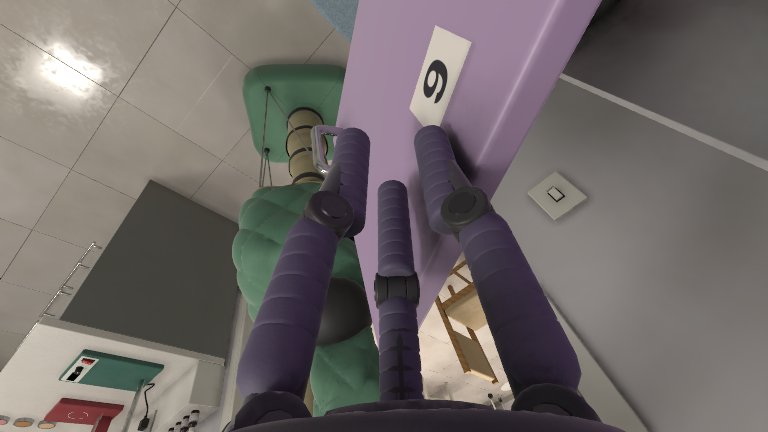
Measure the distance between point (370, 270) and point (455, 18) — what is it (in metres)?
0.15

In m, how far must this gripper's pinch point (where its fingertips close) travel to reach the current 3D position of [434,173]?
0.03

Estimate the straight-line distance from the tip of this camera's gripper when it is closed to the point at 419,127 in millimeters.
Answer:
42

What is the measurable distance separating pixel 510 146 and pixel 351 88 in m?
0.25

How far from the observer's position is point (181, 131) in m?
1.60

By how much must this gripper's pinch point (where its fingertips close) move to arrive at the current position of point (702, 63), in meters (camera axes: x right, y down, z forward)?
(0.276, -0.117, 0.149)

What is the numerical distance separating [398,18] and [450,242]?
0.15 meters

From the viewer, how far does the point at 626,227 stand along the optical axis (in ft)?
1.97

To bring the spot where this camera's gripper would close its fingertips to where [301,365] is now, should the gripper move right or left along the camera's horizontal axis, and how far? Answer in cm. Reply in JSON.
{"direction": "left", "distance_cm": 1.9}

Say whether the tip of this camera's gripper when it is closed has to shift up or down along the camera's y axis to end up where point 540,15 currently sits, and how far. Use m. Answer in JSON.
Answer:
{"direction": "up", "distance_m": 0.039}

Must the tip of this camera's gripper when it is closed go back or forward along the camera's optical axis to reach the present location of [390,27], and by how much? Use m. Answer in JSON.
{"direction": "forward", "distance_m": 0.086}

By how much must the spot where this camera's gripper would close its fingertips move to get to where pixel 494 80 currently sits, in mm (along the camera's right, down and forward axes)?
(33, -28, -24)

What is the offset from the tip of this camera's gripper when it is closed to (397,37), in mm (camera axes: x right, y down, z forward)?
(5, -96, 71)

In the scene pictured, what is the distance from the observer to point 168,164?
5.531 ft

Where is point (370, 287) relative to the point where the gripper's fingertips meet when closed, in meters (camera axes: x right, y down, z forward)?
(-0.013, 0.065, 0.084)

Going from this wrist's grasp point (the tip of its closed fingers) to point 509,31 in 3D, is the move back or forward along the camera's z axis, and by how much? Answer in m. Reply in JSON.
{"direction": "back", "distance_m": 0.029}

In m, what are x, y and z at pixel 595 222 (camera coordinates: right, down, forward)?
(0.430, 0.013, 0.643)

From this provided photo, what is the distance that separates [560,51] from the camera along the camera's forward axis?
0.09m

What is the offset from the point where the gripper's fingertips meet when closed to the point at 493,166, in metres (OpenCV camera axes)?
(0.035, -0.001, -0.017)

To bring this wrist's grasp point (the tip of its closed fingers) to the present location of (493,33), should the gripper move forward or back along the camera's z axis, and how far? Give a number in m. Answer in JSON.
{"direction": "back", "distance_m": 0.022}
